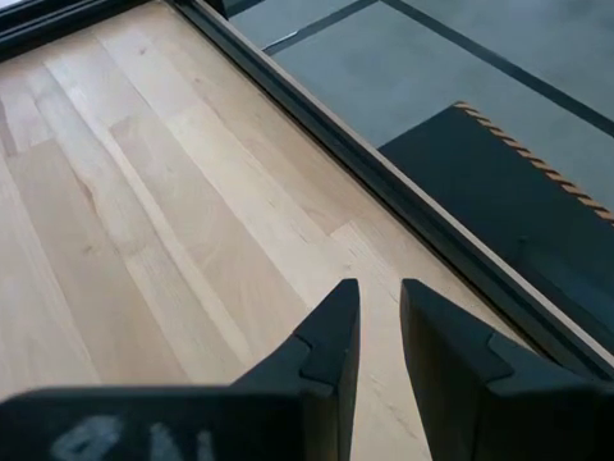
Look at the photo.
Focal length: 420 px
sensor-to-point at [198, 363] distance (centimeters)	29.4
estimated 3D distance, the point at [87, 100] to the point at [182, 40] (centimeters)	12.8
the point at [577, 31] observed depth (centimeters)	176.3
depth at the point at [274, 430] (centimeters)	3.4
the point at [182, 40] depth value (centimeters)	50.1
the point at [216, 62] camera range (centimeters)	47.2
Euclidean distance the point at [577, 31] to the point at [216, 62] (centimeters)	199.8
